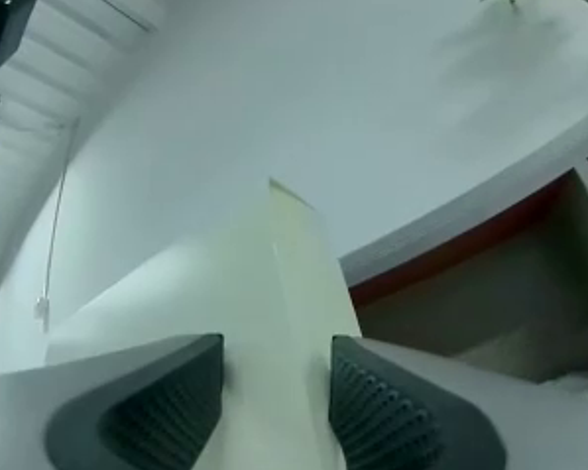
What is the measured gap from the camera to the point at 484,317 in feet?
0.90

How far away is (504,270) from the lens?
0.887ft

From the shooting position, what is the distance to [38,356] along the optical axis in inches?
41.56

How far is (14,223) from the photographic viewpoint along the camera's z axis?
2286mm

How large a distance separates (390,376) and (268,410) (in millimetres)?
56

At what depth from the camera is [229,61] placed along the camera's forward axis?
0.67 metres

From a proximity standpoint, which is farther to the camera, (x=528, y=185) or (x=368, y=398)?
(x=528, y=185)

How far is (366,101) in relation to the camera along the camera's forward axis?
0.41 m

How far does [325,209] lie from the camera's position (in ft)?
1.35

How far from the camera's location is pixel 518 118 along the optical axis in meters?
0.28

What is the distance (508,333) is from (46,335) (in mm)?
1517

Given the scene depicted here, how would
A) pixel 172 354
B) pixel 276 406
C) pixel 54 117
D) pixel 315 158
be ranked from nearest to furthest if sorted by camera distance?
pixel 172 354, pixel 276 406, pixel 315 158, pixel 54 117

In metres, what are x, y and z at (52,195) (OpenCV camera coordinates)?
(-1.486, -0.198, 1.491)

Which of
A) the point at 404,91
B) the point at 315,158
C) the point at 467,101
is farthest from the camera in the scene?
the point at 315,158

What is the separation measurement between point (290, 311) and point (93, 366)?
0.233 feet

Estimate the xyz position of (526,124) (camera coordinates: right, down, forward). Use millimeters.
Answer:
(267, -116, 276)

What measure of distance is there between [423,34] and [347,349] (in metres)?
0.47

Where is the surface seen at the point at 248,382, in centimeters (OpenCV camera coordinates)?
(-1.8, 6.1, 11.7)

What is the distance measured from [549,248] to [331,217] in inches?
10.22

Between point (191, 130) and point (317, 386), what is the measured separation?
702mm

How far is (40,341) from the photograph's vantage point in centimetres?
107.4

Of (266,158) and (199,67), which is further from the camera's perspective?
(199,67)

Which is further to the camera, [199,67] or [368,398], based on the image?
[199,67]
